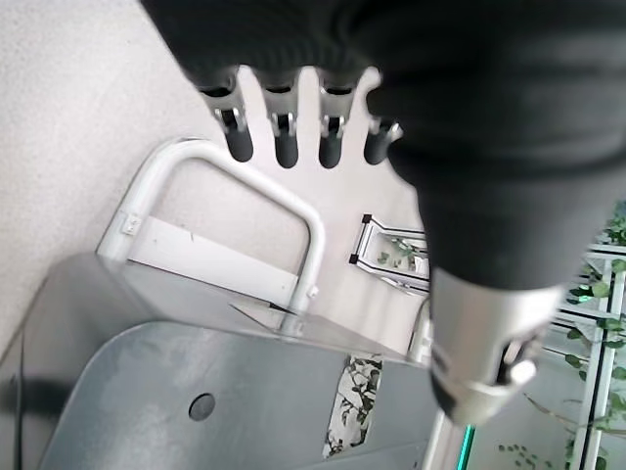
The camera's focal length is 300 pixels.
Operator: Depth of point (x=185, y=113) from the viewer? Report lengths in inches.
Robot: 21.7 inches
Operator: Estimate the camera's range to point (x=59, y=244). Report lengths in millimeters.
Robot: 436 millimeters
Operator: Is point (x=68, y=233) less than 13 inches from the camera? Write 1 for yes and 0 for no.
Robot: 0
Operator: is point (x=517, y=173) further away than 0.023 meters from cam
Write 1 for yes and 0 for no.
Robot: 1
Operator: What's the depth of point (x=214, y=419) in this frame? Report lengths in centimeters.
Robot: 25.0 centimeters
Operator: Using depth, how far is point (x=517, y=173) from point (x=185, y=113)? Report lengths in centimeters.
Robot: 61.8 centimeters
